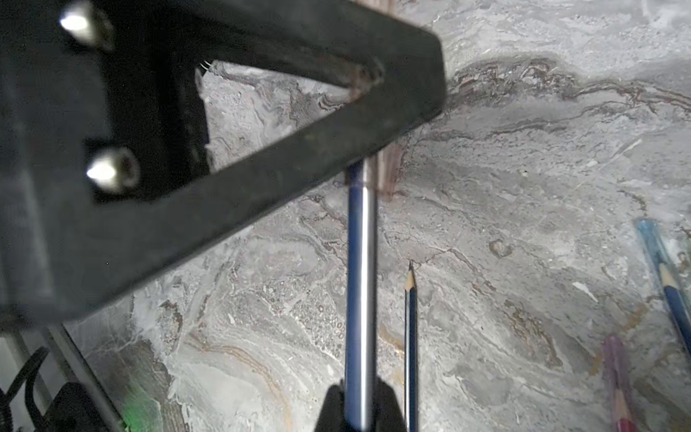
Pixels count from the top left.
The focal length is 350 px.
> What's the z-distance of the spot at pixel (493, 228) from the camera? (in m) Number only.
0.226
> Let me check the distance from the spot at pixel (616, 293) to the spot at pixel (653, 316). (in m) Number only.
0.018
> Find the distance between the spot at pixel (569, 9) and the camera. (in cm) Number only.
26.6
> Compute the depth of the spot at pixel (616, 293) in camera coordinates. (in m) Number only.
0.180
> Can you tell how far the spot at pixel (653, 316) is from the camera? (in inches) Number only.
6.6
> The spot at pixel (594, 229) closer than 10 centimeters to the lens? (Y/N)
N
